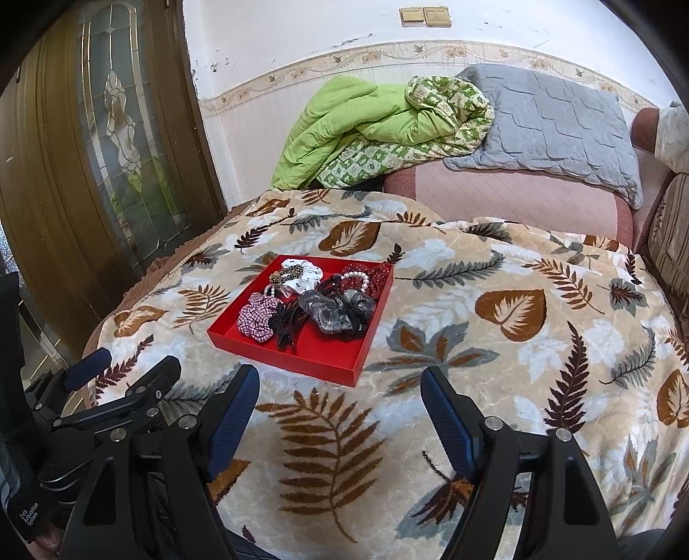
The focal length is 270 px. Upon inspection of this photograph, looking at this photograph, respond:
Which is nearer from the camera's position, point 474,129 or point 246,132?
point 474,129

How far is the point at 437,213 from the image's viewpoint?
634 millimetres

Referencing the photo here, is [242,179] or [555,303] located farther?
[242,179]

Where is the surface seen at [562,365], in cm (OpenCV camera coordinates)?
(31.7, 9.6, 26.7)

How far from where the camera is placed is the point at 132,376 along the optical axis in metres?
0.344

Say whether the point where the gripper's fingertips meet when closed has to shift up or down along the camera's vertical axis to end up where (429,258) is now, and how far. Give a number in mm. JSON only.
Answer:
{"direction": "up", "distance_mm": 119}

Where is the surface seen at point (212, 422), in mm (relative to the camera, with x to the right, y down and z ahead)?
(-44, 43, 76)

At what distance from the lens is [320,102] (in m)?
0.710

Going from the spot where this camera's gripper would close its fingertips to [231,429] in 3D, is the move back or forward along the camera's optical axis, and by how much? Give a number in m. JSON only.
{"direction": "back", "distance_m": 0.046}

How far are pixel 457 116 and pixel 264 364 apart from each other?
2.368ft

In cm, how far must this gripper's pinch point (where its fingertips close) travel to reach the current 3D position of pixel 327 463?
17.1

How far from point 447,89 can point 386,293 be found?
1.930 feet

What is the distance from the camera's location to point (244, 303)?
17.49 inches

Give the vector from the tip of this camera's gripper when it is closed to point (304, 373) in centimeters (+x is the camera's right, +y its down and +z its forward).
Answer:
(-4.6, 5.9, 19.6)

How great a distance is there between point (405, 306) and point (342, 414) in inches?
8.22

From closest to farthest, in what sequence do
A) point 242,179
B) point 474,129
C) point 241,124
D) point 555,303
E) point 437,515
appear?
point 437,515 → point 555,303 → point 474,129 → point 241,124 → point 242,179

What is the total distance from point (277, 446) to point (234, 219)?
2.418ft

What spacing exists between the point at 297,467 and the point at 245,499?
73mm

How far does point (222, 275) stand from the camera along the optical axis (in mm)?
570

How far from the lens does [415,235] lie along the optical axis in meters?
0.549

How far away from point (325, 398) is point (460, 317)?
234 millimetres

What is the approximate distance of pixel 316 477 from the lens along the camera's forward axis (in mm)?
224

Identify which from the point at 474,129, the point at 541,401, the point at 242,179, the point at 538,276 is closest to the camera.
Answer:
the point at 541,401

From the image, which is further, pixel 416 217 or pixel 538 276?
pixel 416 217

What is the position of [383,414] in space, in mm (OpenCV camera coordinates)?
(49, 129, 273)

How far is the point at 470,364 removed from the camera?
30.2 centimetres

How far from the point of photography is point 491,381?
10.82 inches
